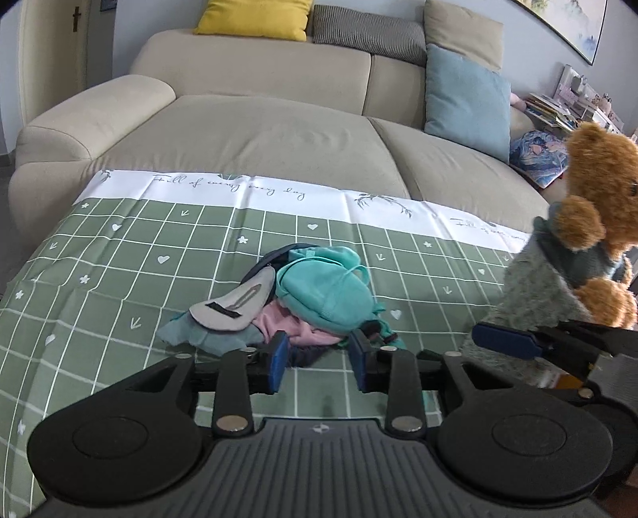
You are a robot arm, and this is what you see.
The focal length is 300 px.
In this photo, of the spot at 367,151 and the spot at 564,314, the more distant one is the spot at 367,151.
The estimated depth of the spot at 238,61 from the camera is 0.88 metres.
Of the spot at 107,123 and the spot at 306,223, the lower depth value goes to the spot at 306,223.
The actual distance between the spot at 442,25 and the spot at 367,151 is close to 0.89 metres.
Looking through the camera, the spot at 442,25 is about 0.88 metres away.
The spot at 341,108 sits 1.02 metres from the camera.
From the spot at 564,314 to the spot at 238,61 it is 1.18 metres.
